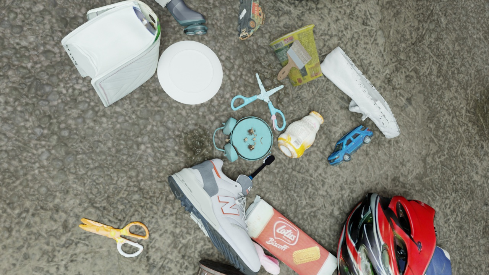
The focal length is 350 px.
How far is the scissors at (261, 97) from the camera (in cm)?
75.7
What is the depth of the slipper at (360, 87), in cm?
79.2
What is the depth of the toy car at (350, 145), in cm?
78.3
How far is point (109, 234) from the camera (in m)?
0.642
